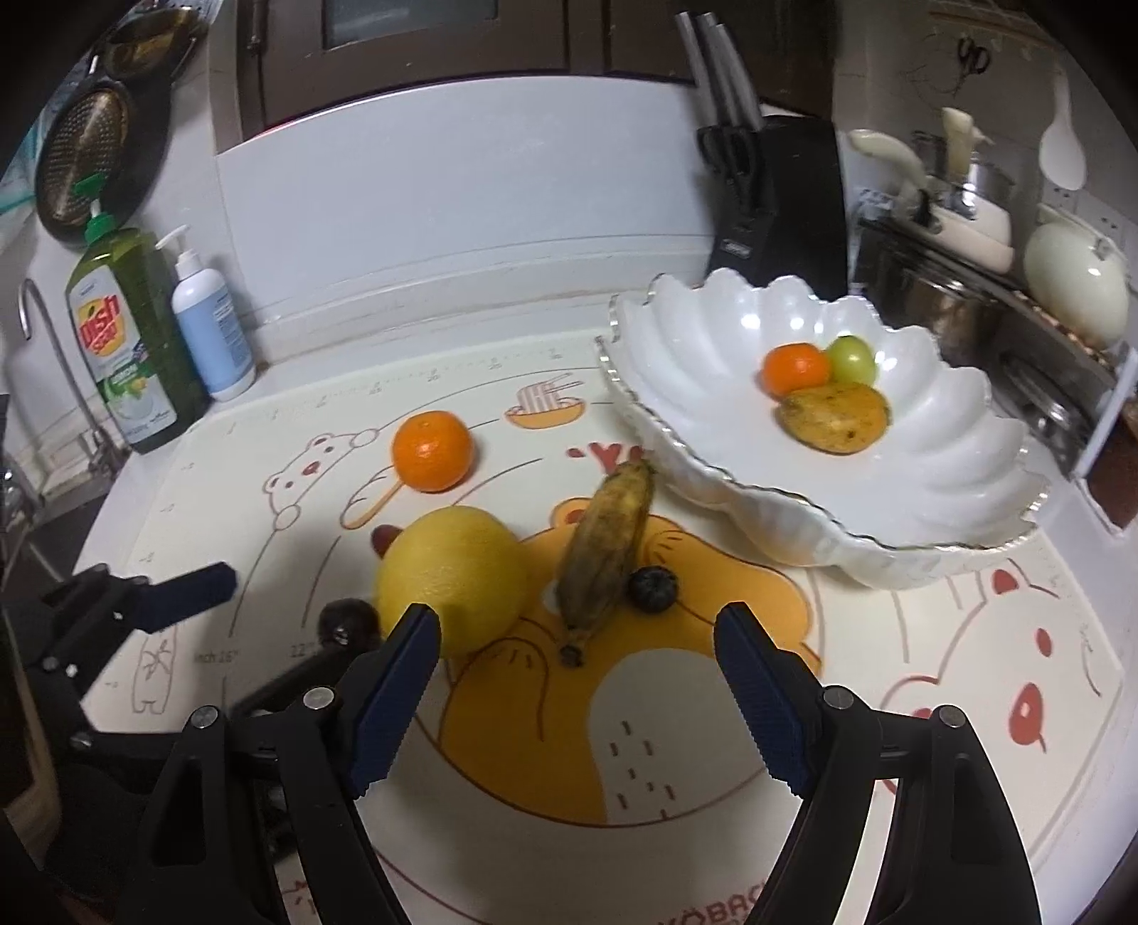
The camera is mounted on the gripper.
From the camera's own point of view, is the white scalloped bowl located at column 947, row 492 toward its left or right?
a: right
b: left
a: right
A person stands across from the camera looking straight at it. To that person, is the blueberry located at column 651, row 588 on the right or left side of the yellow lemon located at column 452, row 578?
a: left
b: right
a: left
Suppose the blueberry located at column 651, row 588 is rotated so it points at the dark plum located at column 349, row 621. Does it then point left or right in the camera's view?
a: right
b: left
b: left
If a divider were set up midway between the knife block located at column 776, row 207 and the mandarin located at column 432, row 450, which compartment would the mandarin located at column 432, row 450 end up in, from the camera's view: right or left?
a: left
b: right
a: left
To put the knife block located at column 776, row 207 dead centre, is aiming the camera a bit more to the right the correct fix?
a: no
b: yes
b: yes
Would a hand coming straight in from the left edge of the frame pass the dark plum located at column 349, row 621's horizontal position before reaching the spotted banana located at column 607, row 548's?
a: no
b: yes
b: yes
